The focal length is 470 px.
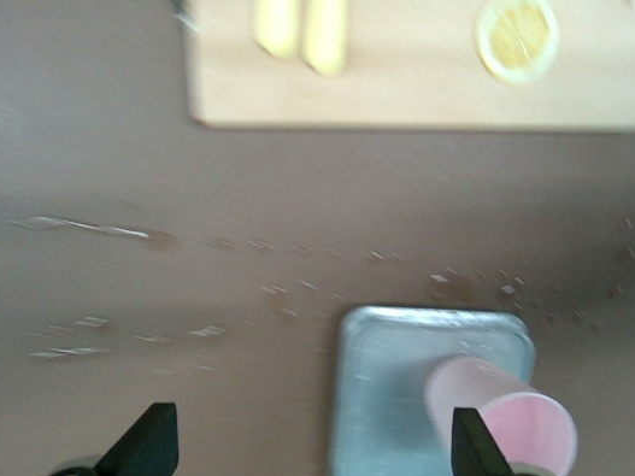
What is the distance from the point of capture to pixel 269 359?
1.215 ft

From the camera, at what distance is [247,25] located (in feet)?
1.026

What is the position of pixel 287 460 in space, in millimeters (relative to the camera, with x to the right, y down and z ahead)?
(-25, 188, 388)

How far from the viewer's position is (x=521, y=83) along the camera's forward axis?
13.02 inches

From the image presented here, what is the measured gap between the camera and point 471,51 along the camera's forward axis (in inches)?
12.76

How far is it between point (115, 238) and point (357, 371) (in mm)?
201

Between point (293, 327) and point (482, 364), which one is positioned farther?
point (293, 327)

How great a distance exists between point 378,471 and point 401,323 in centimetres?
12.2

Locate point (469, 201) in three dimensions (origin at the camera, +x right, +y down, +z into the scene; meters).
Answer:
(0.118, -0.028, 0.356)

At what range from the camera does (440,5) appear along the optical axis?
0.316 metres

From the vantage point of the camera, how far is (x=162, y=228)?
13.68 inches

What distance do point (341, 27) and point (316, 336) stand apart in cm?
22.6

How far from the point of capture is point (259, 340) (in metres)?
0.367

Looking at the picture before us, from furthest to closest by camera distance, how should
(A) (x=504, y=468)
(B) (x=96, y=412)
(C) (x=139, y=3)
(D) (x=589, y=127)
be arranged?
(B) (x=96, y=412) → (D) (x=589, y=127) → (C) (x=139, y=3) → (A) (x=504, y=468)

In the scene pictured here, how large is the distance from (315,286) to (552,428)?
0.187m

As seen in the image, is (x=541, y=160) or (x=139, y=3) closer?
(x=139, y=3)

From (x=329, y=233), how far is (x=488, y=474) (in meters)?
0.255

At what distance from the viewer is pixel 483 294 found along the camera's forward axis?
370mm

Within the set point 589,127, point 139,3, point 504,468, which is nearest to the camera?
point 504,468

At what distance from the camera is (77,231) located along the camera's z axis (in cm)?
34.5

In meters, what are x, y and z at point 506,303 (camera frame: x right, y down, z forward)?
(0.155, 0.053, 0.372)

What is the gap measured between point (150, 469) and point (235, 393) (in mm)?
252

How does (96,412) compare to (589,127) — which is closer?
(589,127)
